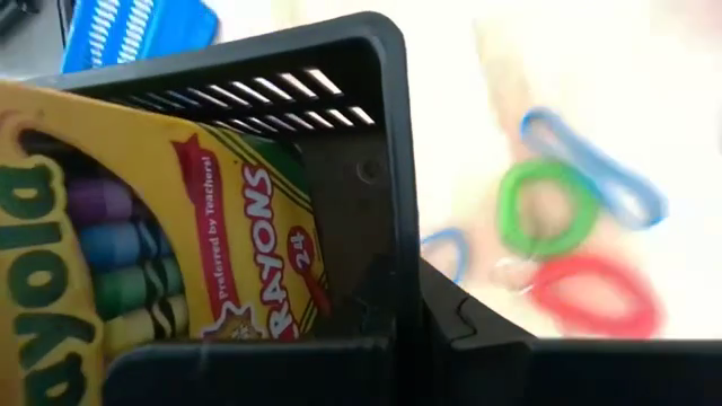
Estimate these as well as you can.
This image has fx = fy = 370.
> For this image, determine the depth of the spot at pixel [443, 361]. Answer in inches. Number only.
2.4
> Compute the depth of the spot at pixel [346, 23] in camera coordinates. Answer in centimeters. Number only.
7.1
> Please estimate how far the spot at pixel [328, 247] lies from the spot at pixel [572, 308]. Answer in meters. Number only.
0.137
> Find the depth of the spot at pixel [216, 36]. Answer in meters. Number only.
0.322
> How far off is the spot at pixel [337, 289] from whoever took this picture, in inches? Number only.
5.7
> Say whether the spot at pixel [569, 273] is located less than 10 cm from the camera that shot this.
nope
